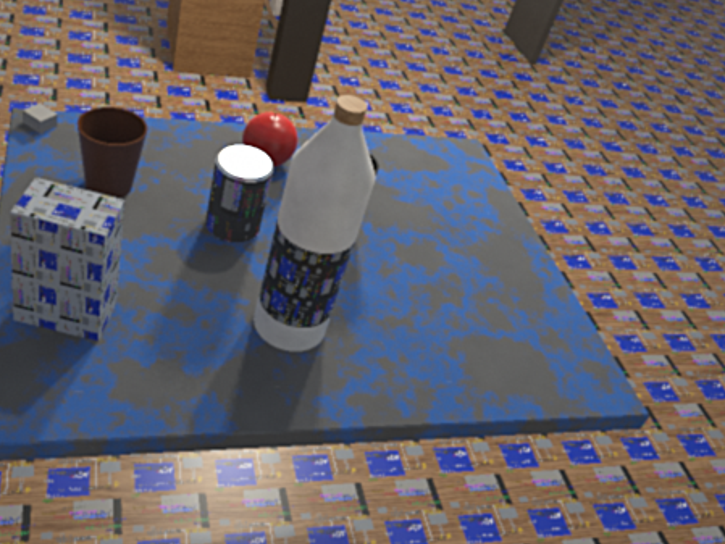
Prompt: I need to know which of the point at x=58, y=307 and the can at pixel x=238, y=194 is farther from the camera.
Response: the can at pixel x=238, y=194

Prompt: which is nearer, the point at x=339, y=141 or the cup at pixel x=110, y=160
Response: the point at x=339, y=141

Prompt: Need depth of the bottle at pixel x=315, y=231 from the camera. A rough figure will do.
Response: 0.81 m

